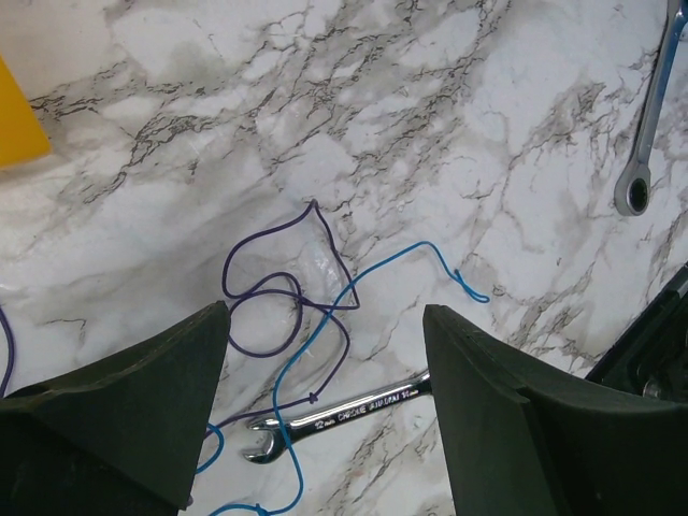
Prompt: What's the camera's distance to pixel column 272, row 439 (meters)? Digits only.
Response: 0.221

Prompt: what depth is pixel column 487, row 113 at
In meters, please. Digits only.
Response: 0.285

Prompt: Pixel column 111, row 167 — depth (meters)? Digits only.
Response: 0.182

Prompt: Depth estimate for pixel column 454, row 245, please. In meters, please. Digits only.
Response: 0.278

